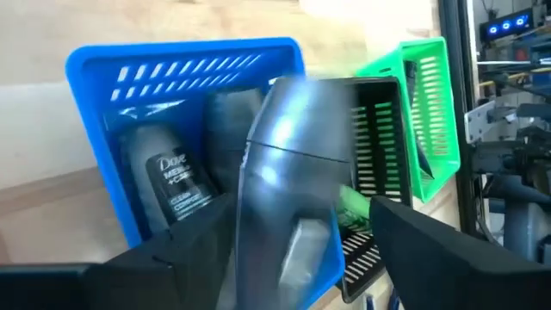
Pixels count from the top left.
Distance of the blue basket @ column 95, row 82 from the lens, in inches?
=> Approx. 4.2 inches
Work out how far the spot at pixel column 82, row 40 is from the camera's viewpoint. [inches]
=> Approx. 5.6 inches
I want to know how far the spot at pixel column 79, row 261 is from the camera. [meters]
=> Approx. 0.141 meters
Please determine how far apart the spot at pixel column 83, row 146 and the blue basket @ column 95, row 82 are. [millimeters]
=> Approx. 51 millimeters
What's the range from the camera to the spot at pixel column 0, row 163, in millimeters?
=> Approx. 122 millimeters
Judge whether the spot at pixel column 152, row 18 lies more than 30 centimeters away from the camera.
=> No
